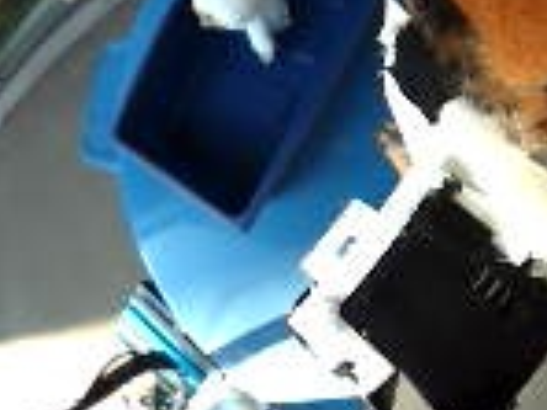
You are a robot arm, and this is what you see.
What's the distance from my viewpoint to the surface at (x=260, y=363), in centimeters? ~40 cm
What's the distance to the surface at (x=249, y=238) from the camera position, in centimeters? ~40 cm
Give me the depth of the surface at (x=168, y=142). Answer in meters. ~0.41 m
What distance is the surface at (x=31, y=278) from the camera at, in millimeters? ~1670 mm
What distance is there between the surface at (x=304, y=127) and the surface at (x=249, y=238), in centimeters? ~19 cm
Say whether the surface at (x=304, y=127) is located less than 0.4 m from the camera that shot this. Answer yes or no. yes
